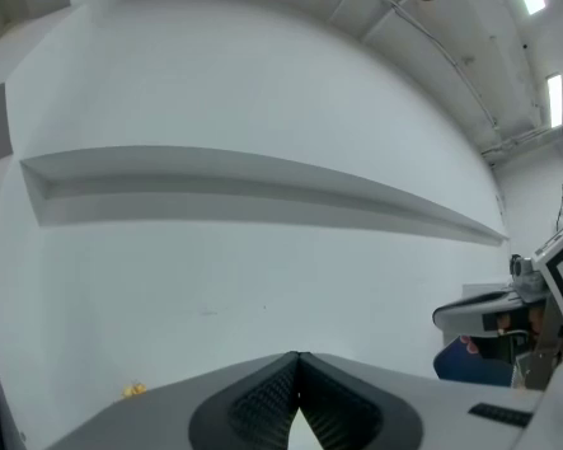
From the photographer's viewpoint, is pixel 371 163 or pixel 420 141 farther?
pixel 420 141

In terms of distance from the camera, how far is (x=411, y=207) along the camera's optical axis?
3.308ft

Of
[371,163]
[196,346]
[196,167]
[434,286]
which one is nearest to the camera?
[196,346]

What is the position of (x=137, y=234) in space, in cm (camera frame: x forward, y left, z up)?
(50.3, 42.6, -1.3)

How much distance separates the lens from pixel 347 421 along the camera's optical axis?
0.169ft

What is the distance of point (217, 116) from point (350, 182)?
51.3 cm

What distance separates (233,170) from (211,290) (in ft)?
1.249

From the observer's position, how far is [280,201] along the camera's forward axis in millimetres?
715

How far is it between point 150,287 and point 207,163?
398 mm

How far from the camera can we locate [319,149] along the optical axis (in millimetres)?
648

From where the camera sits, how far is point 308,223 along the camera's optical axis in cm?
73.3

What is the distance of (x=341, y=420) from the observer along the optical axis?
0.055m

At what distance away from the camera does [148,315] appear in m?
0.443

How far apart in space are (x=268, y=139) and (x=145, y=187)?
410 millimetres

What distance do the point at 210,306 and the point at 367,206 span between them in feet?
2.669

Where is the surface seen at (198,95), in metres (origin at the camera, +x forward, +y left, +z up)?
(0.536, 0.252, 0.405)

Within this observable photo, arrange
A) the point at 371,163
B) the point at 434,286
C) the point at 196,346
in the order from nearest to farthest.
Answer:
the point at 196,346 < the point at 371,163 < the point at 434,286

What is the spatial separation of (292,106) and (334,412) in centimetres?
80.0

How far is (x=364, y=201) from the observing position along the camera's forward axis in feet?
2.945

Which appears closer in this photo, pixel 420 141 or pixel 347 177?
pixel 347 177

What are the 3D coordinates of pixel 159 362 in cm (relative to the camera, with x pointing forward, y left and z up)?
(40.7, 35.8, -37.4)

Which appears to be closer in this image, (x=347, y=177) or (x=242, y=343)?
(x=242, y=343)

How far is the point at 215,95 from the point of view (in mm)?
558
